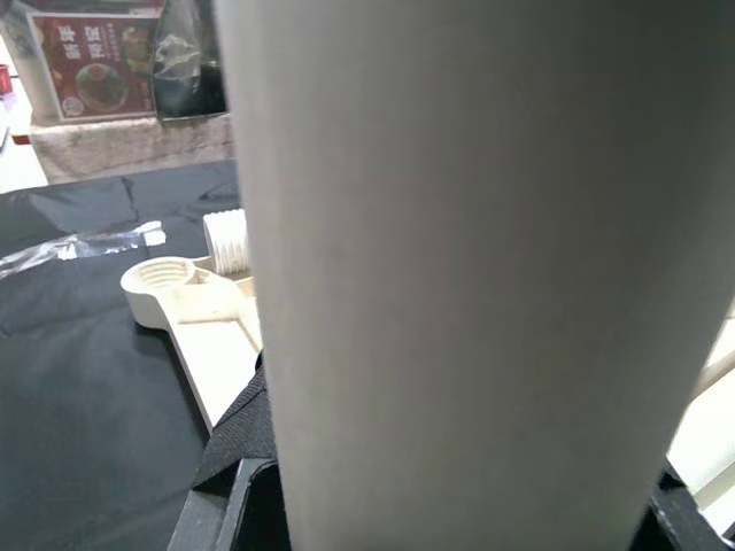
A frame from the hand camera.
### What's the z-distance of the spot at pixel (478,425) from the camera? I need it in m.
That's 0.049 m.

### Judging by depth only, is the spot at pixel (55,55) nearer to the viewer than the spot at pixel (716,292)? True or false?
false

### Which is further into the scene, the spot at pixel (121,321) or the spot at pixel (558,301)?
I'd go with the spot at pixel (121,321).

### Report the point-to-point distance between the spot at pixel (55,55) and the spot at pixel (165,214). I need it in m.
About 0.618 m.

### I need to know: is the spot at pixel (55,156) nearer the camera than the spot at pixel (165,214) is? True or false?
false

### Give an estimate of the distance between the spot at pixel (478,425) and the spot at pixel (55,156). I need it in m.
It's about 1.099 m.

